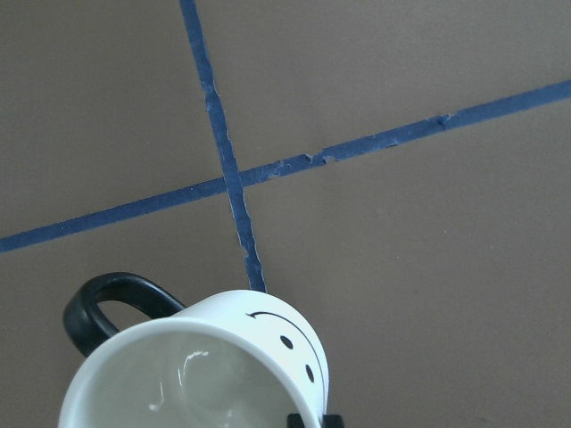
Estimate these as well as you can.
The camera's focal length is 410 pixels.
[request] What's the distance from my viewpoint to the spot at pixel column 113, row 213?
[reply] I'd estimate 0.271 m.
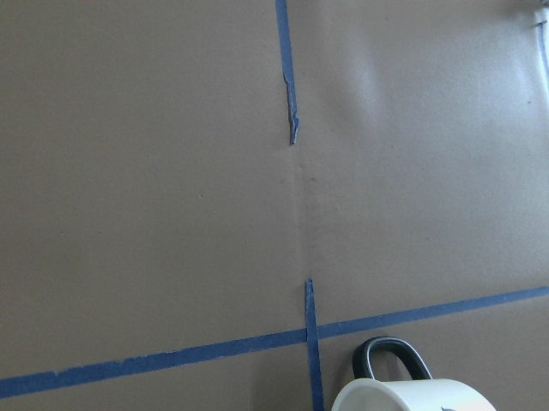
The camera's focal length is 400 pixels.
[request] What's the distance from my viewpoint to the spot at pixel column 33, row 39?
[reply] I'd estimate 0.247 m.
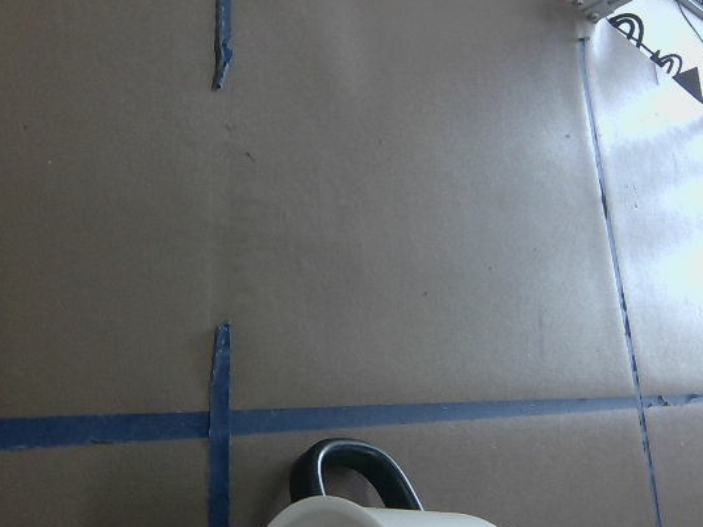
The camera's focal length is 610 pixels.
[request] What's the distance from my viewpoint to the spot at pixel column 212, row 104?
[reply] I'd estimate 0.276 m.
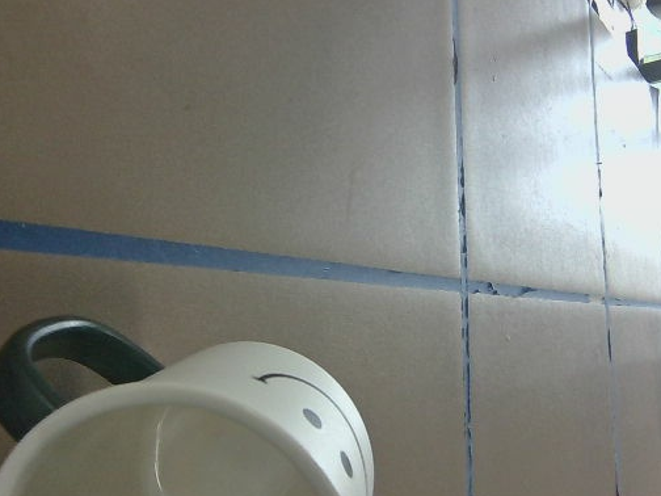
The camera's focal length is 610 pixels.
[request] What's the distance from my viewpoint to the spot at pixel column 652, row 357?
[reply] I'd estimate 0.941 m.
